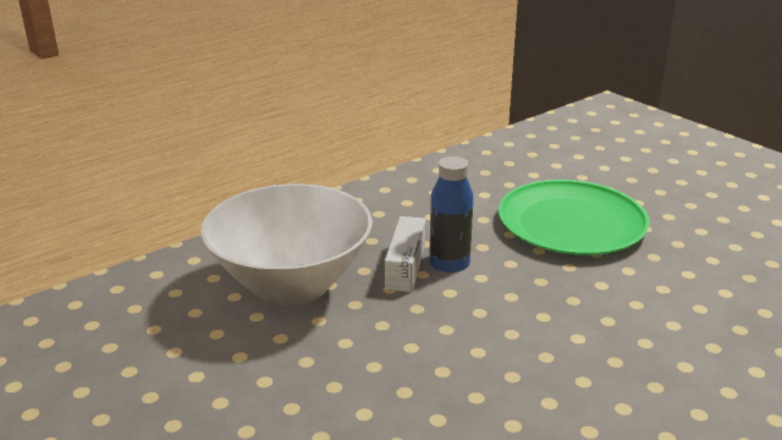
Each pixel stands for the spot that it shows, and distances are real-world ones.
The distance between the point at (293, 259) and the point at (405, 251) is 12.5 centimeters.
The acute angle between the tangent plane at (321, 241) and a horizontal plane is 55°.
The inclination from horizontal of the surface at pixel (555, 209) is 0°.
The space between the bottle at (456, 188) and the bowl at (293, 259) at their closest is 6.8 centimeters.
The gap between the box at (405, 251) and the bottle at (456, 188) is 0.9 centimeters.
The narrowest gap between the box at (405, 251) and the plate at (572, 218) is 9.4 centimeters.
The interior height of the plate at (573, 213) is 1.3 centimeters.
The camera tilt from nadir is 60°.
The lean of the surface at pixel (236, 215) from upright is 28°.
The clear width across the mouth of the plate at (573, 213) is 16.4 centimeters.
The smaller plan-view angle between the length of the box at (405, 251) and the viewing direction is 10°.
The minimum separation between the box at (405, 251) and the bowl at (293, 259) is 3.0 centimeters.
